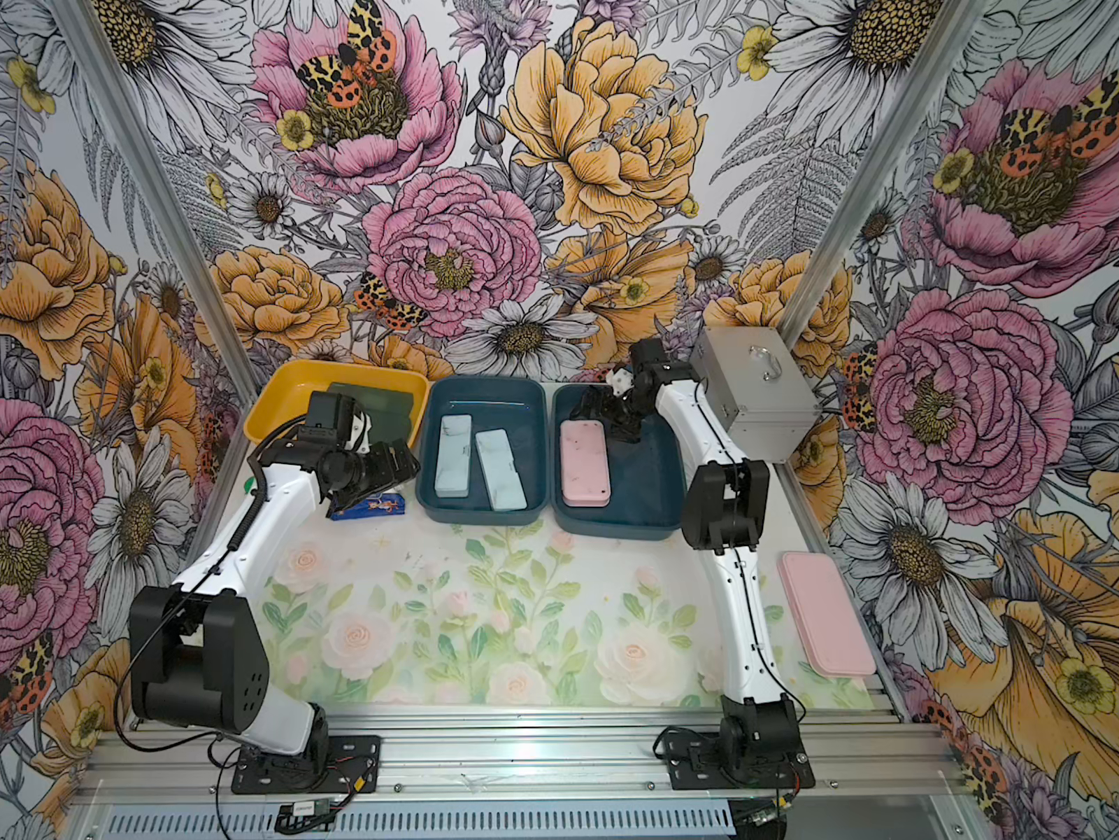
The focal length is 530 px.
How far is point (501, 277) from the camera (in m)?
1.055
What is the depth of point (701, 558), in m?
0.734
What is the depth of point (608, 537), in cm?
99.1
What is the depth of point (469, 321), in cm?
113.4
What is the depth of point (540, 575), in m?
0.944
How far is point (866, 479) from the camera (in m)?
0.933
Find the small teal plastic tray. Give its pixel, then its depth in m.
(446, 395), 1.134 m
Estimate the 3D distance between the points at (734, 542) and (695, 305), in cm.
57.8
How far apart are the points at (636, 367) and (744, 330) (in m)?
0.362
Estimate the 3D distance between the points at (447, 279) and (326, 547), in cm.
56.8
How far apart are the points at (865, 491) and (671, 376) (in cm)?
43.0
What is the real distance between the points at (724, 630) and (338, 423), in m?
0.582
